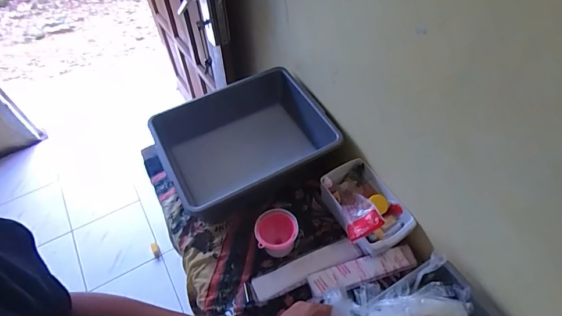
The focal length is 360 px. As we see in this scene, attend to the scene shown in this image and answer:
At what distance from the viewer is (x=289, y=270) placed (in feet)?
2.476

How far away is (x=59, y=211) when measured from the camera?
1.780 metres

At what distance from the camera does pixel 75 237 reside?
1513 millimetres

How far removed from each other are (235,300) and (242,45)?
0.705 metres

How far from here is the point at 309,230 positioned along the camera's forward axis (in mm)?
821

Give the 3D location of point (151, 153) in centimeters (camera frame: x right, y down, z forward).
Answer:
(-34.5, -1.2, 96.3)

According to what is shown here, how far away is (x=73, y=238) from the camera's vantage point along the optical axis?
4.953 ft

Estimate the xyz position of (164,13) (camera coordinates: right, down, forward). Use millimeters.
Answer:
(-487, -606, 1507)

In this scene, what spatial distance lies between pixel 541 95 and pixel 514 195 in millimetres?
181

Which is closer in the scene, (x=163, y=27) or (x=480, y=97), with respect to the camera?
(x=480, y=97)

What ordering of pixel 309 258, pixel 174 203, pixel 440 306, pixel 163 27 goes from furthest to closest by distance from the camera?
pixel 163 27, pixel 174 203, pixel 309 258, pixel 440 306

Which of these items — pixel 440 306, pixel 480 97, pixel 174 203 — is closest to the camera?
pixel 440 306

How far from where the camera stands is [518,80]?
637 mm

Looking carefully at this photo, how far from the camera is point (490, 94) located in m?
0.671

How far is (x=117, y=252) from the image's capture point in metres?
1.473

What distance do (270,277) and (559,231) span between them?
528 mm

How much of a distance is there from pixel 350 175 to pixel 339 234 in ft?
0.448

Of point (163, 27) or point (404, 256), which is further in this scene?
point (163, 27)

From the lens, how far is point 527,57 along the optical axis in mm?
618

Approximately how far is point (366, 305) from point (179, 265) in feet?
3.309

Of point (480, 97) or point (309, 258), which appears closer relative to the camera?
point (480, 97)

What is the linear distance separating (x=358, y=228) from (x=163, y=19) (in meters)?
1.329

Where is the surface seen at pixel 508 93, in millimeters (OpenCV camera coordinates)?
(406, -116, 644)
